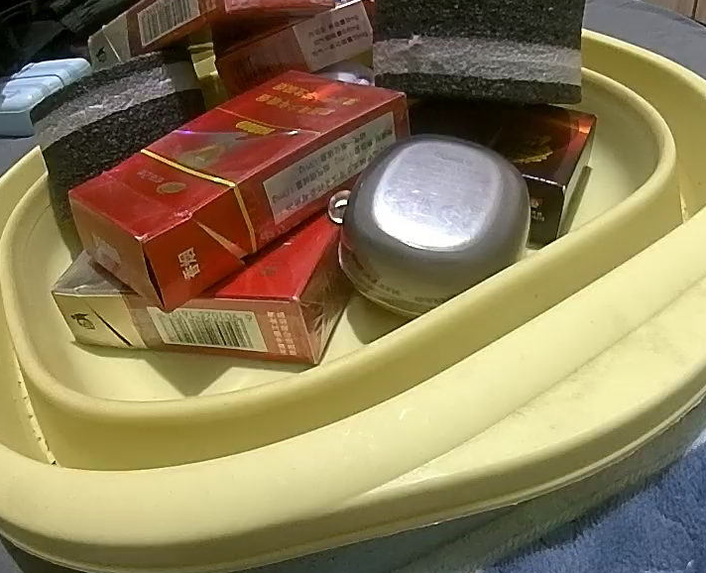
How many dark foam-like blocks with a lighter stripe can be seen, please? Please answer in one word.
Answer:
Two
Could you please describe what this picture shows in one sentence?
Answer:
A pale yellow basin holds several mostly red boxes, a shiny grey rounded case and dark foam-like blocks with a lighter grey stripe.
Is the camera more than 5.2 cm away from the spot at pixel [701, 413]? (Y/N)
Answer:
Y
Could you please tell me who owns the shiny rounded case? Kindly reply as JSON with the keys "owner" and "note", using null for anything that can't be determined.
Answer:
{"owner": null, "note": "The photo can't show who owns the case."}
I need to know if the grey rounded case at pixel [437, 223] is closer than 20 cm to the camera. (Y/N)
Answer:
Y
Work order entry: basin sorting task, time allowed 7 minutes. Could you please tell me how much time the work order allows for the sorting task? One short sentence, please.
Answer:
The work order allows 7 minutes.
